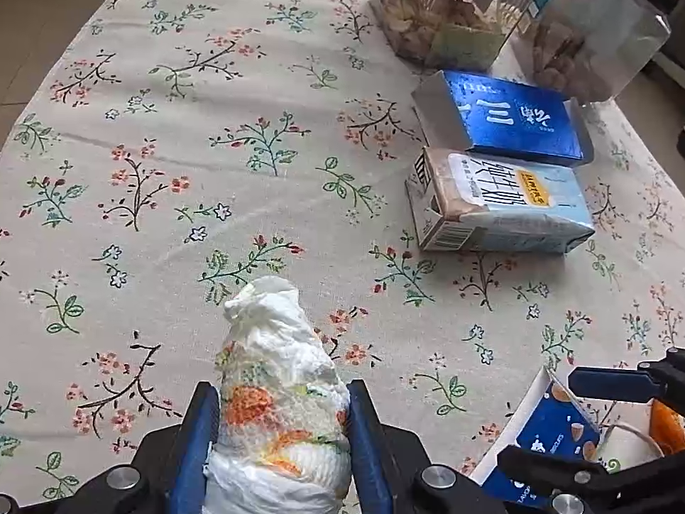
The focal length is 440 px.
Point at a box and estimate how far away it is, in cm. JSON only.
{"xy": [468, 201], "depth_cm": 21.1}
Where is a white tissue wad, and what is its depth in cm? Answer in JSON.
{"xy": [280, 467], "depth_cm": 8.6}
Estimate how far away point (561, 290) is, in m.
0.24
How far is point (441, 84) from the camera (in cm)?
23.4
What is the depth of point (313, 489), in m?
0.09
